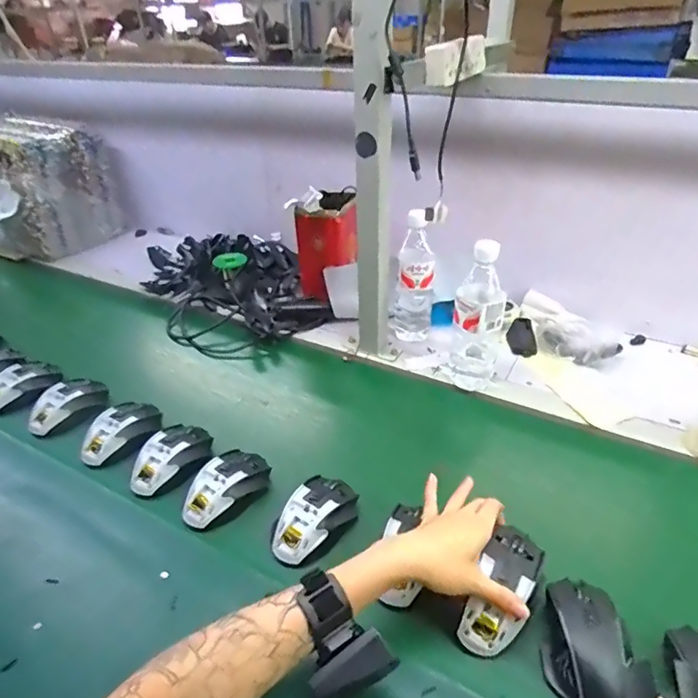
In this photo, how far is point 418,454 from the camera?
2.871 feet

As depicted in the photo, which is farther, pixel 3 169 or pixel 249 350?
pixel 3 169

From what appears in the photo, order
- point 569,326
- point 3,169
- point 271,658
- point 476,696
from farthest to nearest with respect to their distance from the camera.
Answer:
1. point 3,169
2. point 569,326
3. point 476,696
4. point 271,658

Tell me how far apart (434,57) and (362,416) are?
53.7cm

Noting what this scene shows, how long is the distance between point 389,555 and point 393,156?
523 millimetres

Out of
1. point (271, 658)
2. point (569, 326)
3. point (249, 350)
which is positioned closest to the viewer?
point (271, 658)

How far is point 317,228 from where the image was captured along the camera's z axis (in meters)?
0.946

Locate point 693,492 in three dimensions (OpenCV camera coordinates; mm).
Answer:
(511, 213, 764)

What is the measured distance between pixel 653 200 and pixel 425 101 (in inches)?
16.12

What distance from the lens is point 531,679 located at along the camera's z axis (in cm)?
45.3

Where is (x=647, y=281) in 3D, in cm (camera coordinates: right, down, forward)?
(51.0, -11.5, 88.1)

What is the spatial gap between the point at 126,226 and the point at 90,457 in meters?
0.901

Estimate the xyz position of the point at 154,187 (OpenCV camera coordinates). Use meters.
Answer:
(-0.521, -0.433, 1.381)

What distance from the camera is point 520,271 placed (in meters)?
0.934

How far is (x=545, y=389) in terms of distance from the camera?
0.792m

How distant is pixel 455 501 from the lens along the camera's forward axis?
0.539 meters

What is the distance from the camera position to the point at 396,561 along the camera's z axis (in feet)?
1.466

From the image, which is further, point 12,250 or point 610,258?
point 12,250

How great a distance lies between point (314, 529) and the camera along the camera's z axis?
562 millimetres

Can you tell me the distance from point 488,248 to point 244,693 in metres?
0.558

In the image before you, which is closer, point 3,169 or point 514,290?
point 514,290

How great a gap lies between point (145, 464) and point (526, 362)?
23.61 inches

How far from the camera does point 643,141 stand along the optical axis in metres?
0.788
